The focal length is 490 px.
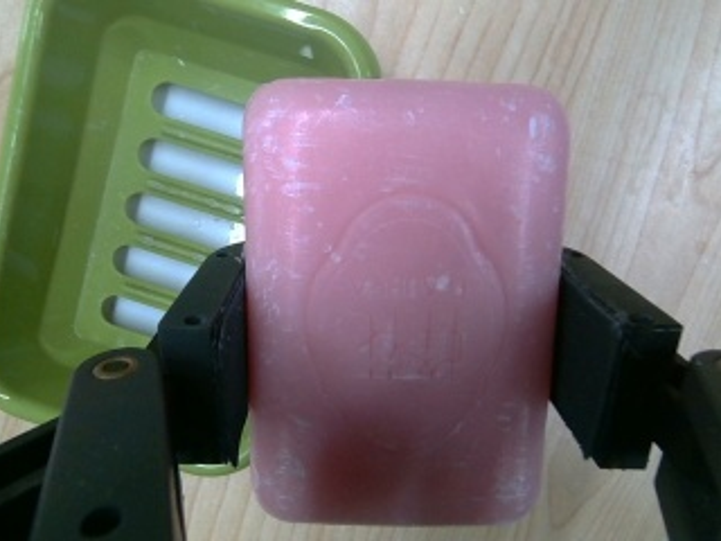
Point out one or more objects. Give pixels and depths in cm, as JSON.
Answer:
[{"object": "soap", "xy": [404, 298], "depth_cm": 6.5}, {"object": "dish", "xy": [34, 204], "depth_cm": 12.6}]

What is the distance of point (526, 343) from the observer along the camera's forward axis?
0.069 metres

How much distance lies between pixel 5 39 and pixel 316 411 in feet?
0.534

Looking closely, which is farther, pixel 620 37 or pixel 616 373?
pixel 620 37

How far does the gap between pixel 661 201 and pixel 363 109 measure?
5.24 inches

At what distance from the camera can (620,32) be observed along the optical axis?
0.487 feet

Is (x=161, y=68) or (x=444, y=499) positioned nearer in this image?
(x=444, y=499)

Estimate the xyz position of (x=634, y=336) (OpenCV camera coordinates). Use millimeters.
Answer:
(33, 8, 60)

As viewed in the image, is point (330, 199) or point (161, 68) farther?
point (161, 68)

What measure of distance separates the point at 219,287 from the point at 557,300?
0.160 feet

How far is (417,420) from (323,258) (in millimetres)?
26

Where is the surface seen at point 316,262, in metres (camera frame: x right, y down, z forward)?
(-0.006, -0.001, 0.063)

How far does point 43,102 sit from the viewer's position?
0.393 ft

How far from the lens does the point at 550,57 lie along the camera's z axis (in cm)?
15.0

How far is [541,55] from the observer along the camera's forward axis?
0.150 meters

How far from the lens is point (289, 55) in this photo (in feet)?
0.414

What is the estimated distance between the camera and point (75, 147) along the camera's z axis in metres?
0.132

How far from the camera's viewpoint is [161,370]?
61mm
